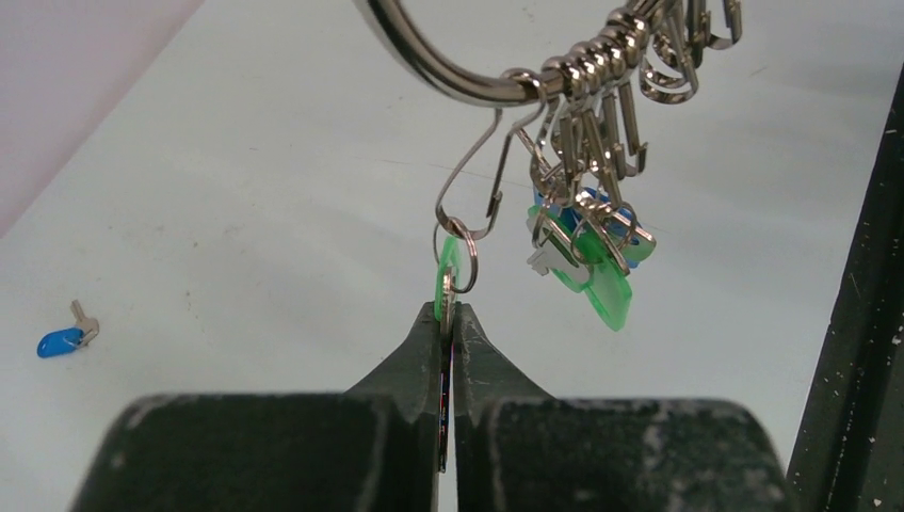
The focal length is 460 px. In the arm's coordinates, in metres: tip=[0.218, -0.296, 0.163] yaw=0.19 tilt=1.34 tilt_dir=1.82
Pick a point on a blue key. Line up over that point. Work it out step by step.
Blue key: at (61, 341)
Where the gripper would land: (519, 396)
Error right in the image ~ -0.390 m
Error up in the image ~ 0.062 m
Image right, in the arm's axes = (cos(yaw), sin(yaw)) = (cos(0.19), sin(0.19)) = (0.982, 0.189)
Image up, in the arm's axes = (-sin(yaw), cos(yaw)) = (-0.189, 0.982)
Move = error right * image right + error up * image up = -0.390 * (0.982, 0.189) + 0.062 * (-0.189, 0.982) = (-0.395, -0.013) m
Goal = tip + move = (0.218, -0.296) + (-0.395, -0.013) = (-0.177, -0.309) m
Length of the move = sqrt((-0.395)**2 + (-0.013)**2) = 0.395 m
Lined up before moving (within 0.02 m)? 0.395 >= 0.02, so no
